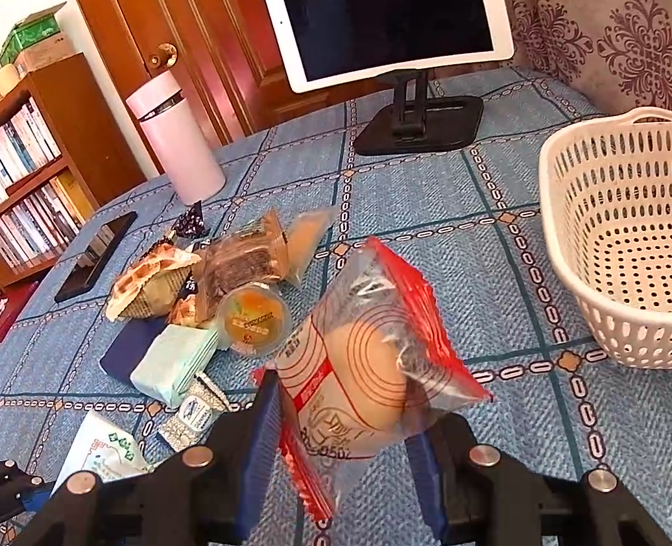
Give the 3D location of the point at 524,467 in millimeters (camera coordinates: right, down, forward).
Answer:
(39, 40, 69)

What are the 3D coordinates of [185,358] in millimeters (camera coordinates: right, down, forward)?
(-93, 52, 231)

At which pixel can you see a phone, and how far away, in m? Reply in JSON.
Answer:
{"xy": [95, 259], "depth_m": 0.446}

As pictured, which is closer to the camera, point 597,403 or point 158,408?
point 597,403

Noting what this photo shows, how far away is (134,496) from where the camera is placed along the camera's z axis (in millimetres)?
67

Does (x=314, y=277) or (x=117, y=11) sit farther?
(x=117, y=11)

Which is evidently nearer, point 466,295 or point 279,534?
point 279,534

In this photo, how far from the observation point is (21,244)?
1.149 meters

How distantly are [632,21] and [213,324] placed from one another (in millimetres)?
456

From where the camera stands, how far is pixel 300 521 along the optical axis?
0.517 feet

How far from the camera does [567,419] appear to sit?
0.149 meters

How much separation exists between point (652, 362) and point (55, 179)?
4.302 ft

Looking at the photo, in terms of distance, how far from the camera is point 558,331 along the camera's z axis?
0.186 metres

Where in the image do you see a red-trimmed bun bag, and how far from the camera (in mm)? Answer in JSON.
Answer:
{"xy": [370, 369], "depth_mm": 94}

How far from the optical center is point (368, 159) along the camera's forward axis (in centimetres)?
40.8

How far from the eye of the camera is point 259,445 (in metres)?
0.084

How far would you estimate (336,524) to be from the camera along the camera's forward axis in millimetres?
152

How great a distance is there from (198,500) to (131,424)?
0.690 feet

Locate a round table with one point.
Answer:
[669, 499]

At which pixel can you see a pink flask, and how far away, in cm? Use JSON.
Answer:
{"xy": [176, 136], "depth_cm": 41.7}

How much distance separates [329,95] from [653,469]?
1.019 m
